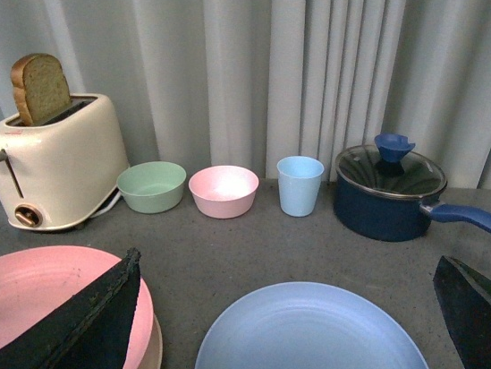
[request] Measure the sideways offset of the pink plate located at (15, 288) from the jaws. Use cm. Tell me briefly.
[reply] Roughly 28.2 centimeters to the left.
[request] Measure the sideways offset of the light blue plate located at (297, 338) from the jaws. Use cm. Tell me briefly.
[reply] Roughly 3.8 centimeters to the right.
[request] If the end effector travels 50 centimeters straight along where it's pointed, does it stop short of the pink plate located at (15, 288)? (Y/N)
[reply] N
[request] remaining end effector advance to the light blue plate located at (297, 338)? Use cm. Answer in a sentence.
[reply] The light blue plate located at (297, 338) is 17.6 centimeters ahead.
